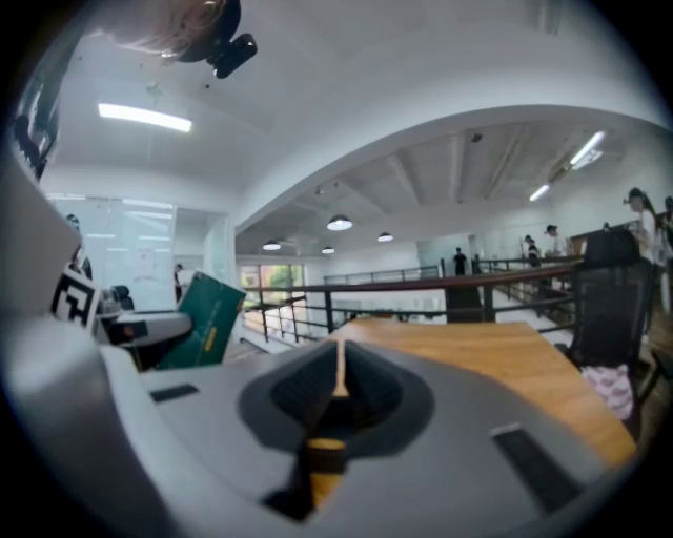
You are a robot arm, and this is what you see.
Q: What is the distance between the camera and the packet near (204, 319), in feet?
A: Approx. 0.6 feet.
Q: Would the spot at (379, 302) be farther from the viewpoint than the spot at (261, 169)?
A: Yes.
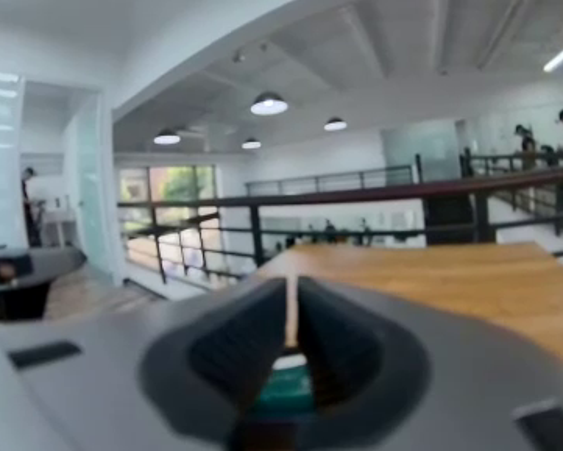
Q: What is the distance between the camera and the spot at (354, 217), in feet?
A: Approx. 22.0 feet.
Q: Would the spot at (332, 161) be farther from the viewpoint than the spot at (404, 206)?
A: Yes.
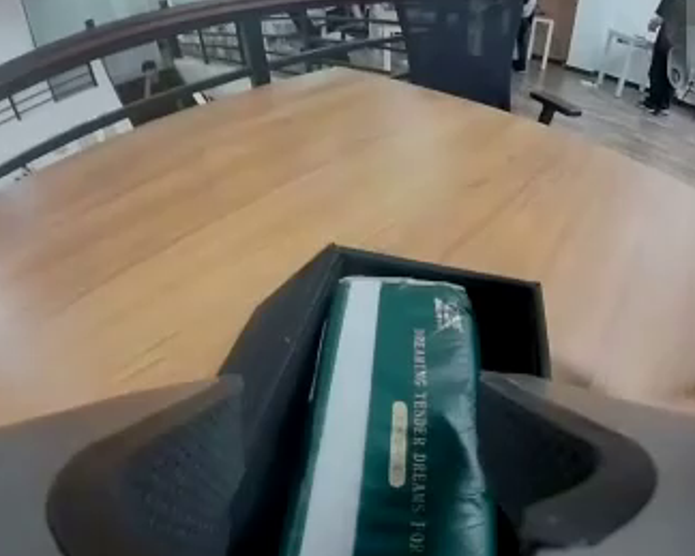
Q: What is the distance between the camera and the black rectangular container near (505, 308), in feet?
A: Approx. 0.6 feet.
Q: Would the spot at (483, 31) be farther from the viewpoint than the green plastic packet near (397, 505)?
A: Yes.
